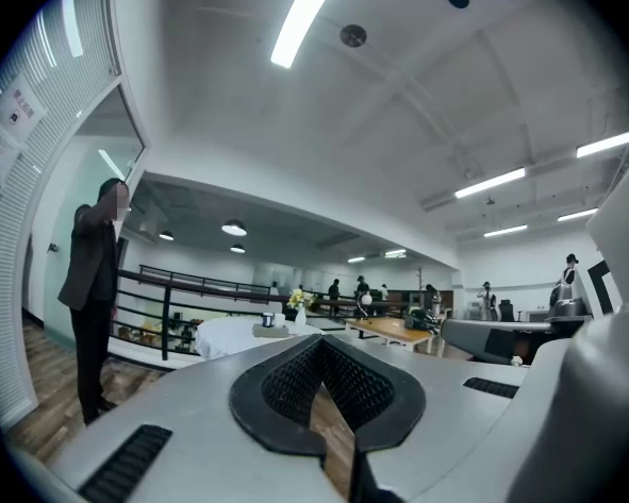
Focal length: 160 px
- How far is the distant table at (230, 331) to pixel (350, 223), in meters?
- 2.106 m
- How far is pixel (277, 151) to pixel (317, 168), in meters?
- 0.672 m
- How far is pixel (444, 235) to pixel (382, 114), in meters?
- 4.038 m
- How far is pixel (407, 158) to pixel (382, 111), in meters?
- 1.117 m
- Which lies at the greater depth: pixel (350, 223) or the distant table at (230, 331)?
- pixel (350, 223)
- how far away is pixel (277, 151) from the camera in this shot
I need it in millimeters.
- 2140 mm
